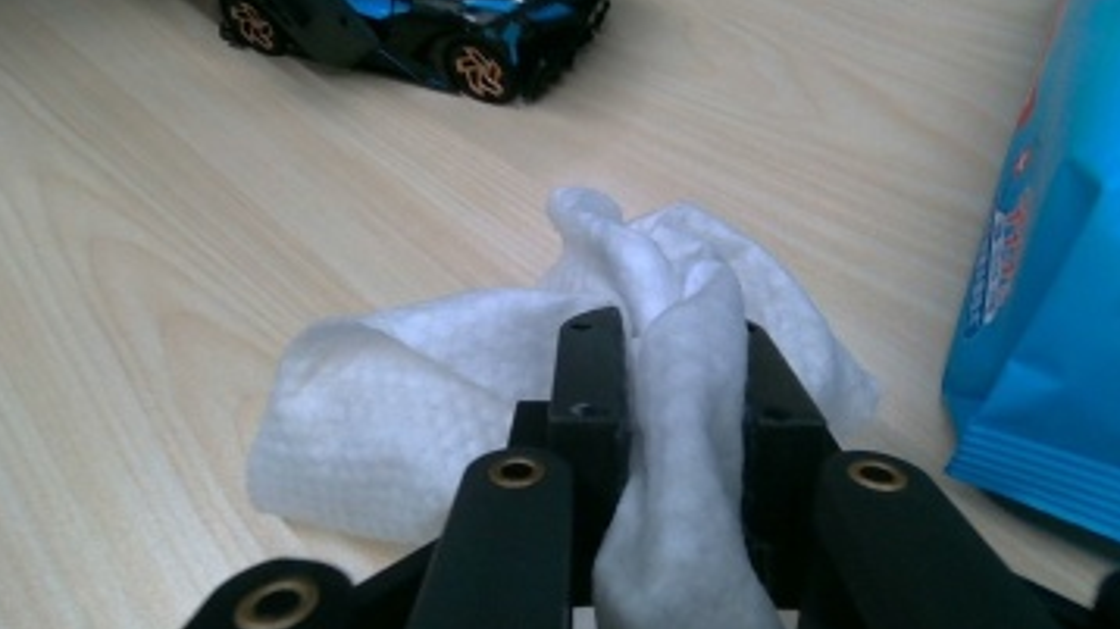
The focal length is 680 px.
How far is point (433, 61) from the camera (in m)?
0.208
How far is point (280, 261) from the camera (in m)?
0.179
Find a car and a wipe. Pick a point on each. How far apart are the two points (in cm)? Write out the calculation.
Car: pixel (464, 14), depth ≈ 19.7 cm
Wipe: pixel (1096, 383), depth ≈ 10.3 cm
Offset across the image ≈ 15.0 cm
Depth offset = 19.7 - 10.3 = 9.4 cm
Straight-line distance = √(offset across the image² + depth offset²) = √(15.0² + 9.4²) = 17.7 cm
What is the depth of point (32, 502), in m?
0.143
